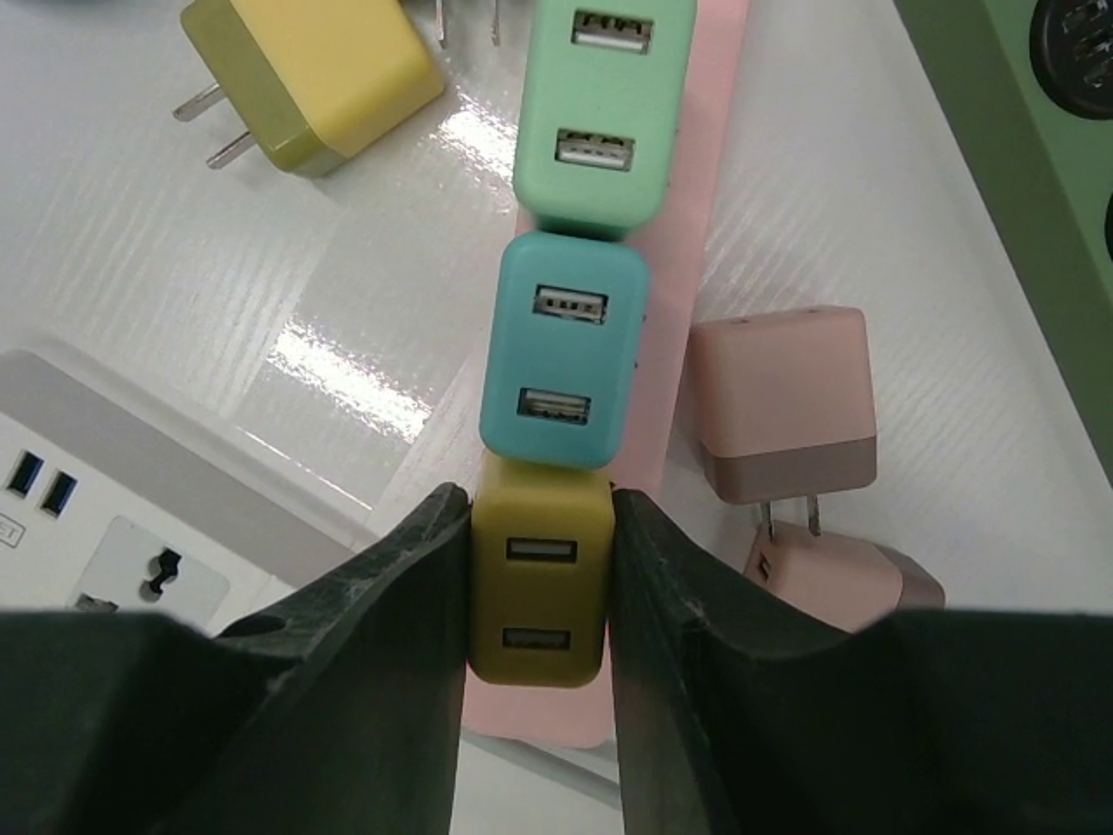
[request] in camera coordinates (x forward, y right, z up), what is the position of the pink power strip? use m.
[reply] (0.185, 0.002, -0.083)
